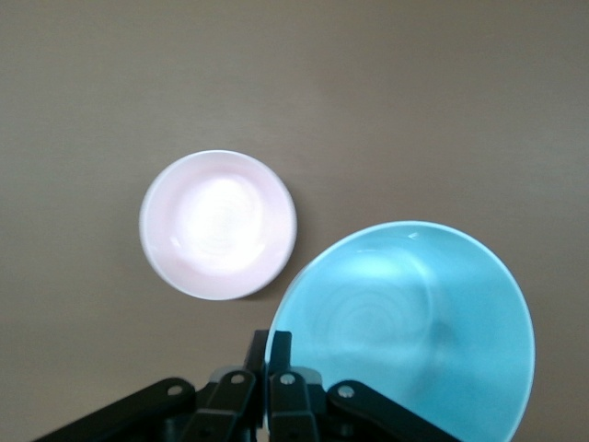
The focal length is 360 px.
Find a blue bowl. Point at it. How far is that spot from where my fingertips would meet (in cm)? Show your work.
Where the fingertips would meet: pixel (273, 352), depth ≈ 16.4 cm
Blue bowl: pixel (408, 308), depth ≈ 19.5 cm
Ahead = object depth − fingertip depth = 19.5 − 16.4 = 3.1 cm
Right of the fingertips ≈ 7.2 cm
Down from the fingertips ≈ -1.2 cm
Distance = √(ahead² + right² + down²) = √(3.1² + 7.2² + (-1.2)²) = 7.9 cm
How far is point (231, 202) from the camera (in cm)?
33.3
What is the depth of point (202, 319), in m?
0.346
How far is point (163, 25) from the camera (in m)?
0.343
